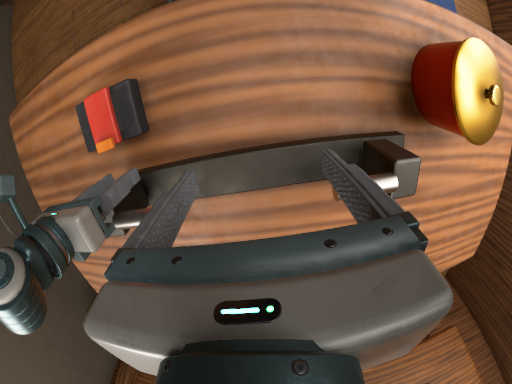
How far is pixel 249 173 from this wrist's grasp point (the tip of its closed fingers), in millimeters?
132

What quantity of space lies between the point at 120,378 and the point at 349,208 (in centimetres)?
275.0

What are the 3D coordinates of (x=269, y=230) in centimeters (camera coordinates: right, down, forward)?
(2.8, 8.0, 42.9)

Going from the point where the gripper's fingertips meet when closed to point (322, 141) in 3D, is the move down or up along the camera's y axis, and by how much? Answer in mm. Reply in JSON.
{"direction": "up", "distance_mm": 58}

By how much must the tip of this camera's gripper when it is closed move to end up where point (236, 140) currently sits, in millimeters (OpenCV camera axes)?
(-35, -65, 136)

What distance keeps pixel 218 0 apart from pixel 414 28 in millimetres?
358

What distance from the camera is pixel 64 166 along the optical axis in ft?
1.17

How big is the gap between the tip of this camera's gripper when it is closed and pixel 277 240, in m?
0.14

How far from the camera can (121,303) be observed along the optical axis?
0.06m

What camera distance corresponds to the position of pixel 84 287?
5.177 ft

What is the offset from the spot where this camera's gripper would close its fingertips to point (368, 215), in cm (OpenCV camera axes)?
(6.2, 3.5, -10.0)

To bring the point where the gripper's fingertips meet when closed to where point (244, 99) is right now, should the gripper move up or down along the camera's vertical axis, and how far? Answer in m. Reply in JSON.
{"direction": "up", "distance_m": 0.125}

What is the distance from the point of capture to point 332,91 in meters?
0.30

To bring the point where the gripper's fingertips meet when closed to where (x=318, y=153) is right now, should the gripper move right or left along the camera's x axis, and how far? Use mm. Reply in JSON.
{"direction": "right", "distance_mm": 97}

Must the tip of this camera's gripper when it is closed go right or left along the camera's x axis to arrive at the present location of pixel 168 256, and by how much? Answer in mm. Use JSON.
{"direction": "left", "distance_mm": 38}

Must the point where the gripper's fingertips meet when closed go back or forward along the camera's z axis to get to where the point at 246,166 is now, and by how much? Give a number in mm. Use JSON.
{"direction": "forward", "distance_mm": 125}

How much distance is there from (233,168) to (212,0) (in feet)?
0.94

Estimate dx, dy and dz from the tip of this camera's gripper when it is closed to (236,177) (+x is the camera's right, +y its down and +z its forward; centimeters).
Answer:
(-3.4, -0.2, 13.4)

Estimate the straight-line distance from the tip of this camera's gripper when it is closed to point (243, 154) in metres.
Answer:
0.12

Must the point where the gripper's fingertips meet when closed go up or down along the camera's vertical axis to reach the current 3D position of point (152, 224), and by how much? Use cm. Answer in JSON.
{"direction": "down", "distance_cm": 4.3}
